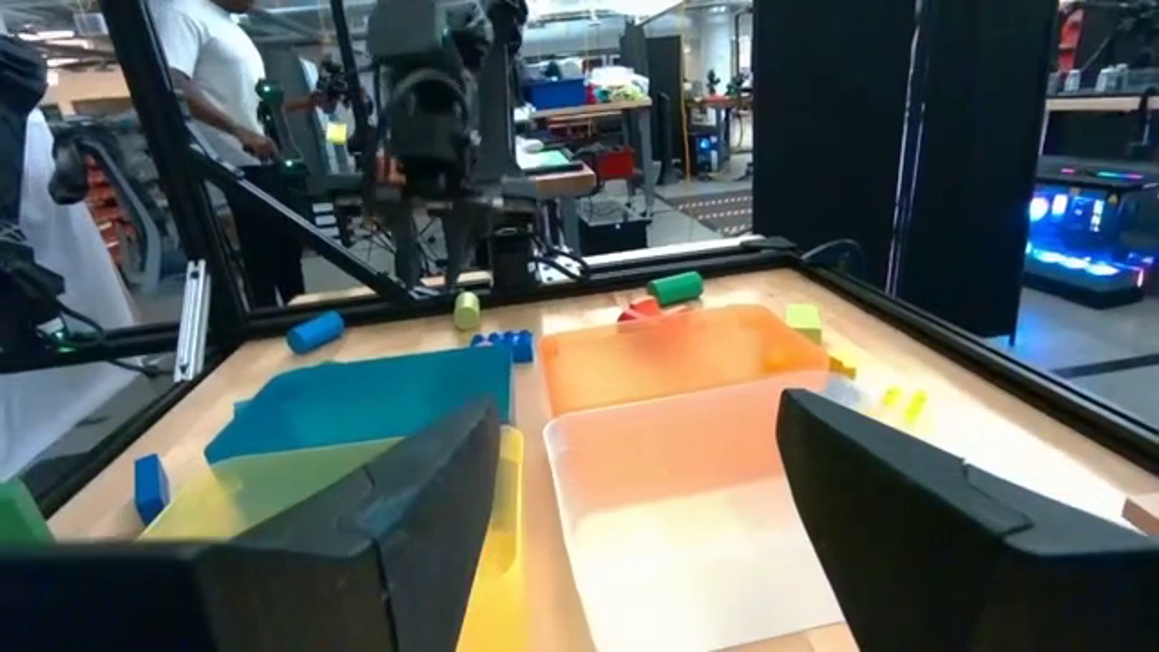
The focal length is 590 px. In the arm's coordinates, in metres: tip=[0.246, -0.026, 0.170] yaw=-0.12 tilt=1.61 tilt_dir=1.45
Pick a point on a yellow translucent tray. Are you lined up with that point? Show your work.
Yellow translucent tray: pixel (256, 486)
Spot straight below the gripper: below the picture
Error right in the picture ≈ -0.217 m
Error up in the picture ≈ 0.205 m
Picture right, in the arm's axes = (cos(yaw), sin(yaw)) = (cos(-0.12), sin(-0.12)) = (0.993, -0.120)
Picture up, in the arm's axes = (-sin(yaw), cos(yaw)) = (0.120, 0.993)
Move = error right · picture right + error up · picture up = -0.217 · (0.993, -0.120) + 0.205 · (0.120, 0.993) = (-0.191, 0.230) m
New position = tip + move = (0.246, -0.026) + (-0.191, 0.230) = (0.055, 0.204) m
Length of the move = √((-0.191)² + 0.230²) = 0.299 m
Lined up (within 0.02 m)? 0.299 ≥ 0.02, so no
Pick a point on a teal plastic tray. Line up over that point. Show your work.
Teal plastic tray: pixel (335, 404)
Spot straight below the gripper: below the picture
Error right in the picture ≈ -0.213 m
Error up in the picture ≈ 0.318 m
Picture right, in the arm's axes = (cos(yaw), sin(yaw)) = (cos(-0.12), sin(-0.12)) = (0.993, -0.120)
Picture up, in the arm's axes = (-sin(yaw), cos(yaw)) = (0.120, 0.993)
Move = error right · picture right + error up · picture up = -0.213 · (0.993, -0.120) + 0.318 · (0.120, 0.993) = (-0.173, 0.341) m
New position = tip + move = (0.246, -0.026) + (-0.173, 0.341) = (0.073, 0.315) m
Length of the move = √((-0.173)² + 0.341²) = 0.382 m
Already lined up (within 0.02 m)? 0.382 ≥ 0.02, so no
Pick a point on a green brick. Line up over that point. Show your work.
Green brick: pixel (29, 518)
Spot straight below the gripper: below the picture
Error right in the picture ≈ -0.344 m
Error up in the picture ≈ 0.190 m
Picture right, in the arm's axes = (cos(yaw), sin(yaw)) = (cos(-0.12), sin(-0.12)) = (0.993, -0.120)
Picture up, in the arm's axes = (-sin(yaw), cos(yaw)) = (0.120, 0.993)
Move = error right · picture right + error up · picture up = -0.344 · (0.993, -0.120) + 0.190 · (0.120, 0.993) = (-0.319, 0.230) m
New position = tip + move = (0.246, -0.026) + (-0.319, 0.230) = (-0.073, 0.204) m
Length of the move = √((-0.319)² + 0.230²) = 0.393 m
Already lined up (within 0.02 m)? 0.393 ≥ 0.02, so no
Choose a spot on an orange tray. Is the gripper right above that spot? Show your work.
Orange tray: pixel (701, 350)
Spot straight below the gripper: below the picture
Error right in the picture ≈ 0.079 m
Error up in the picture ≈ 0.360 m
Picture right, in the arm's axes = (cos(yaw), sin(yaw)) = (cos(-0.12), sin(-0.12)) = (0.993, -0.120)
Picture up, in the arm's axes = (-sin(yaw), cos(yaw)) = (0.120, 0.993)
Move = error right · picture right + error up · picture up = 0.079 · (0.993, -0.120) + 0.360 · (0.120, 0.993) = (0.122, 0.348) m
New position = tip + move = (0.246, -0.026) + (0.122, 0.348) = (0.368, 0.322) m
Length of the move = √(0.122² + 0.348²) = 0.369 m
Lined up (within 0.02 m)? 0.369 ≥ 0.02, so no
